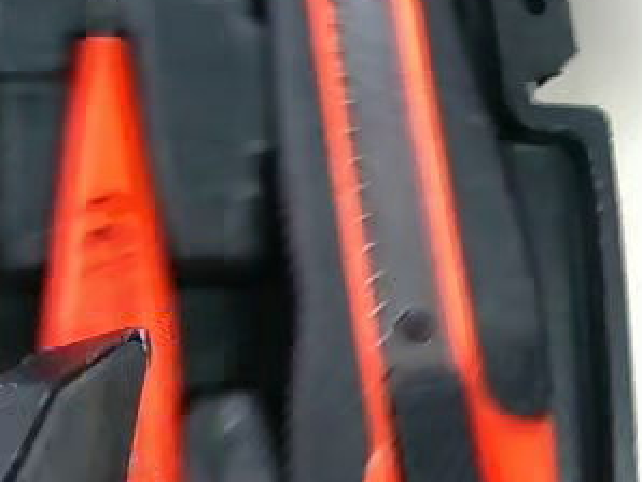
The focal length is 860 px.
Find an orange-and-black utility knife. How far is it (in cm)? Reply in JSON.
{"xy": [421, 463], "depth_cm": 11.9}
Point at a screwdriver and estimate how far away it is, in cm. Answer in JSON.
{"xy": [110, 280], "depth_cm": 12.1}
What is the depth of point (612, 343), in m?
0.13
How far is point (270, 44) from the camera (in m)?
0.13
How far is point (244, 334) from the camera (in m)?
0.14
